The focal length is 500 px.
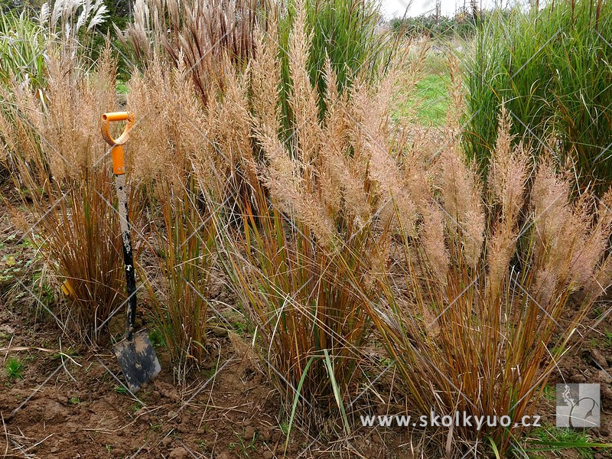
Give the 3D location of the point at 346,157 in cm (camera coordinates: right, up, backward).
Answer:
(12, 22, -155)

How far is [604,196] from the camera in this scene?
1.46m

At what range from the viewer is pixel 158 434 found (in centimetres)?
180

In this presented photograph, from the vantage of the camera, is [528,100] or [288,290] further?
[528,100]

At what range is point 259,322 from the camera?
174 centimetres

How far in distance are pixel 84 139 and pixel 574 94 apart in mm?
2173

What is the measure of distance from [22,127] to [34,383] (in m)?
1.03

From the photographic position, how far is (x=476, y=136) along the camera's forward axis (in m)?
2.72

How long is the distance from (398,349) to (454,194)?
544 millimetres

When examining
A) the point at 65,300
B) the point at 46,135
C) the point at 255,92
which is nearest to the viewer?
the point at 255,92

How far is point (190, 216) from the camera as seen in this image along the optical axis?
6.58 ft

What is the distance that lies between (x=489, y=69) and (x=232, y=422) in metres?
2.27

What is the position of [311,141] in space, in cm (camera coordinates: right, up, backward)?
(2, 27, -153)

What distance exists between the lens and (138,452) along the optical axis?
172 centimetres

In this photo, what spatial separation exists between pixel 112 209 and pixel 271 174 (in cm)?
100

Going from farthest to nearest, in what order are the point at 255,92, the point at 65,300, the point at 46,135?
the point at 65,300
the point at 46,135
the point at 255,92

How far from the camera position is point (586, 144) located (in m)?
2.31

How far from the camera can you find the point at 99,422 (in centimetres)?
184

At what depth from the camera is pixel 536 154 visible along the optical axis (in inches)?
106

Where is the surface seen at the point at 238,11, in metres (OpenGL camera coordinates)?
(-0.47, 1.52, -3.48)

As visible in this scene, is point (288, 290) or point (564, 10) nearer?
point (288, 290)

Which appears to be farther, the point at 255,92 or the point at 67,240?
the point at 67,240

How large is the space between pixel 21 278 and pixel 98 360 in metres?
0.71
